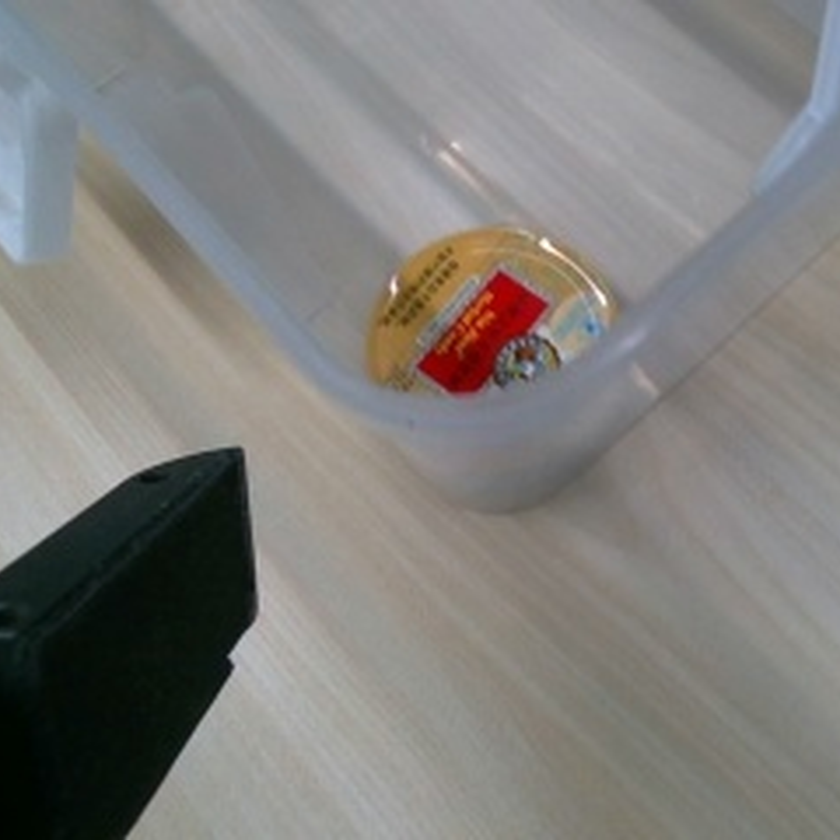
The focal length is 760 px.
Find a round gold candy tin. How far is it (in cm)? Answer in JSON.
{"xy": [495, 306], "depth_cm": 21.0}
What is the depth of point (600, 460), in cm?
22.3
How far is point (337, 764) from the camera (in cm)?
19.8
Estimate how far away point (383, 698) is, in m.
0.20
